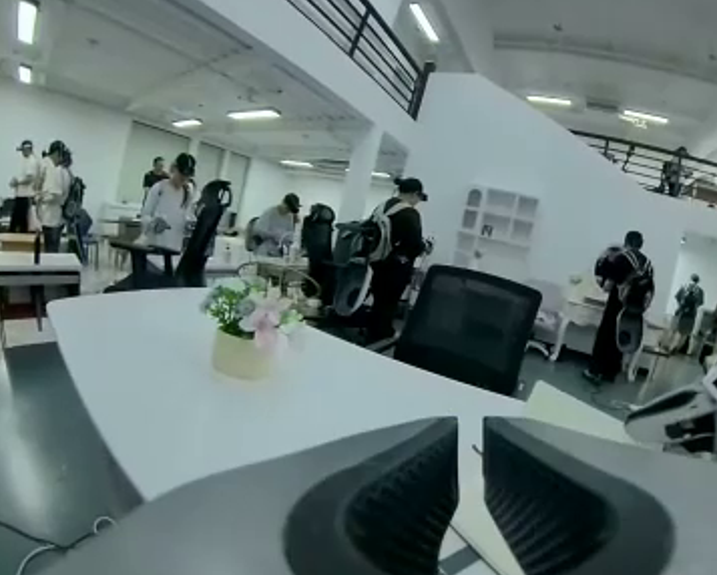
1. Please report the distance between the lens and point (314, 113). Answer in centimeters.
Approx. 436 centimetres.
2. closer to camera: point (495, 91) or point (567, 372)?
Point (567, 372).
3. In this picture, how far from the camera is point (452, 91)? Answer in centimeters.
Approx. 376 centimetres.
4. How much distance separates the camera from point (519, 274)? Answer in centimeters.
Approx. 328 centimetres.
5. What distance separates point (452, 91) from point (314, 113)? Answer in centimeters.
Approx. 212 centimetres.
6. What distance is point (599, 163) from the camera at? Answer in centimeters.
Approx. 265 centimetres.
